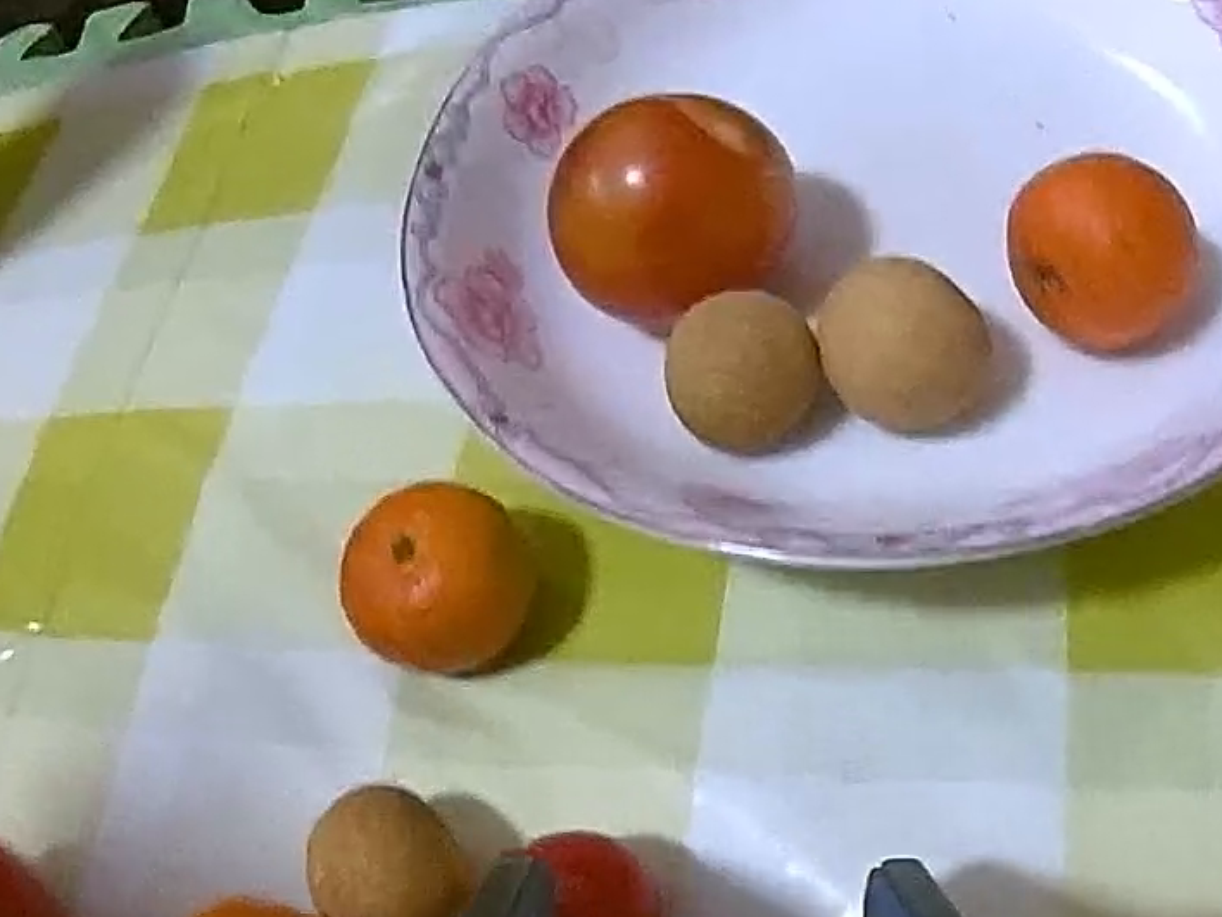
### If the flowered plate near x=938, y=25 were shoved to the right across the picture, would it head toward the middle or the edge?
the edge

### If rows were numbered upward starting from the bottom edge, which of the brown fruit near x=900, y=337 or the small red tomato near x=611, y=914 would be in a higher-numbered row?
the brown fruit

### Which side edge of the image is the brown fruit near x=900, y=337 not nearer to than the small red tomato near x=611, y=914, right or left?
left

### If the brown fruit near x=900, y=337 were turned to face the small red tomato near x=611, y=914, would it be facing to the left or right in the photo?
left

